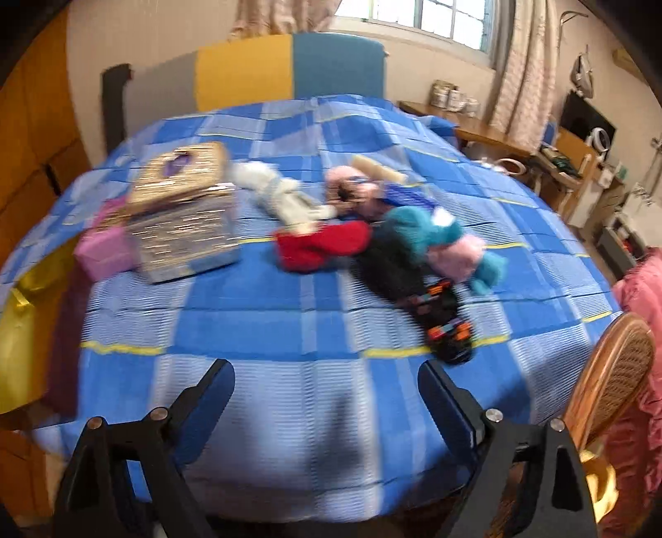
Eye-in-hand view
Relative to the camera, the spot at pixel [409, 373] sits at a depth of 191 mm.
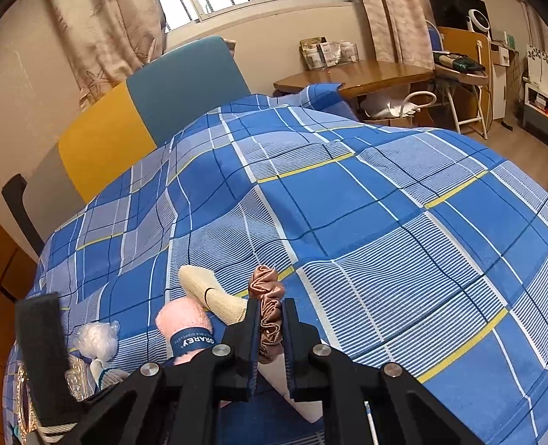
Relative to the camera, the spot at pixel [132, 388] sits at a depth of 45 mm.
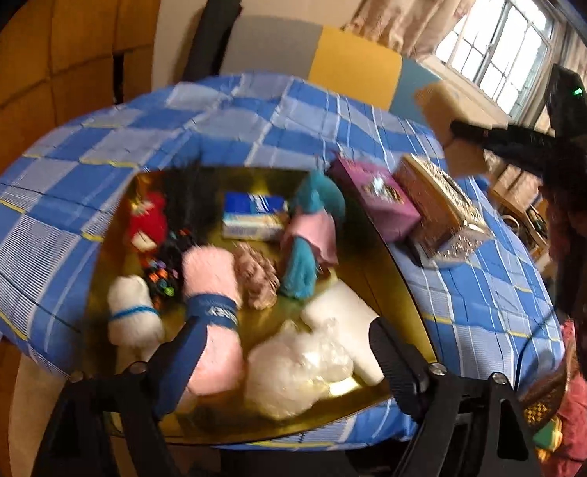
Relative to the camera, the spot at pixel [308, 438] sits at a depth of 154 mm.
